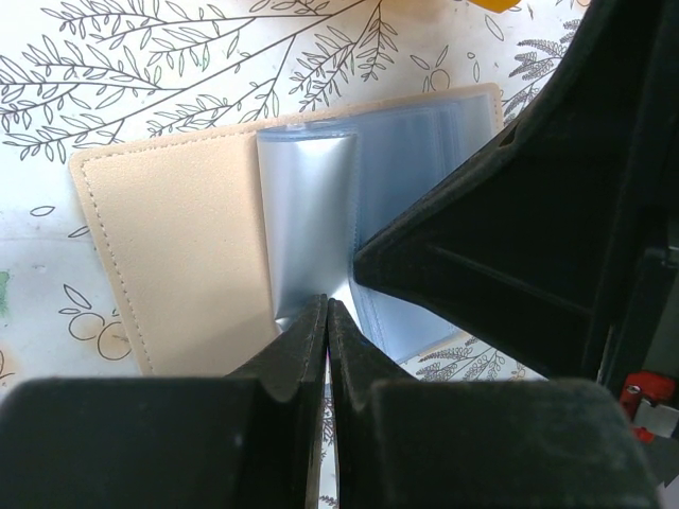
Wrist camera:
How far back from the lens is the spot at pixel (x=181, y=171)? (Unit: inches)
about 5.2in
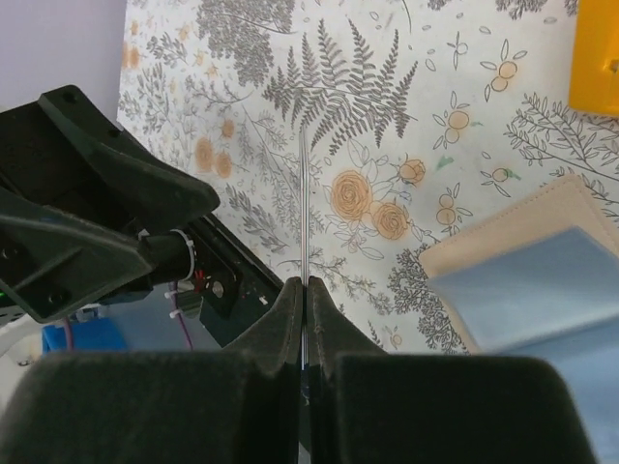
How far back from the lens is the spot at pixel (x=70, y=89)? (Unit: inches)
about 8.6in
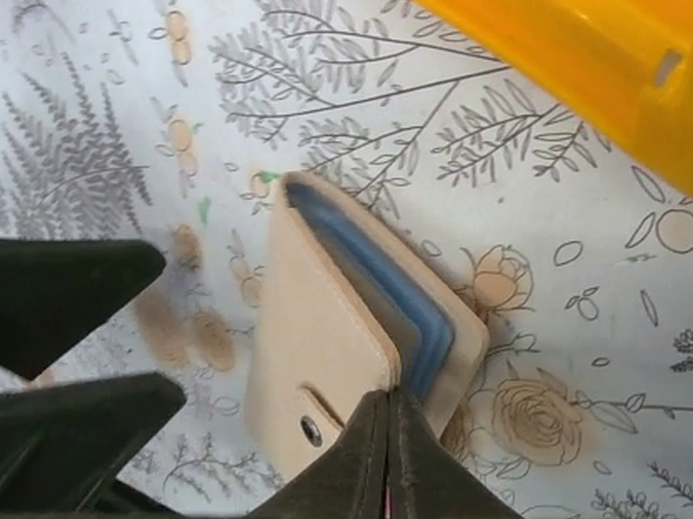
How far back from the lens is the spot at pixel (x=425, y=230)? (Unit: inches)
about 6.9in
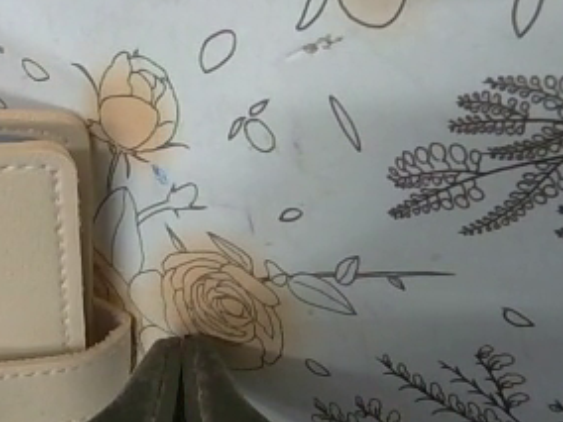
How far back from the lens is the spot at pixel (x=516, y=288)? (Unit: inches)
about 4.3in
